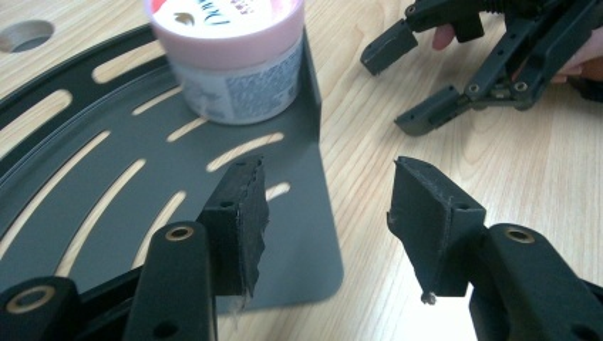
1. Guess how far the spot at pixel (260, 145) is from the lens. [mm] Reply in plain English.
The estimated depth of the spot at pixel (260, 145) from the camera is 212 millimeters.
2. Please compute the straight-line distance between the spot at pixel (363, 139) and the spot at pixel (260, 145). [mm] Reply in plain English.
The vector from the spot at pixel (363, 139) to the spot at pixel (260, 145) has a length of 72 millimeters.
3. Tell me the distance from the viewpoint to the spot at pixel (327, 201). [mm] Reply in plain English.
From the lens, the spot at pixel (327, 201) is about 189 millimeters away.
